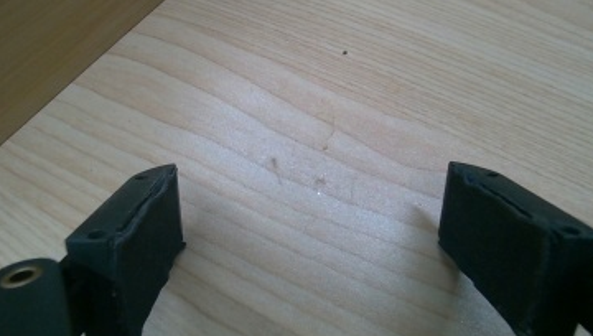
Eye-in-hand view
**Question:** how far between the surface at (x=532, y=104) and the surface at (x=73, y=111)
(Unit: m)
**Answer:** 0.163 meters

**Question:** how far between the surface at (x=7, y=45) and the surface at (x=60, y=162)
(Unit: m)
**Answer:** 0.038 meters

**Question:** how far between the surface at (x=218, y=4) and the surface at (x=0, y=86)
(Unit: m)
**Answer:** 0.086 meters

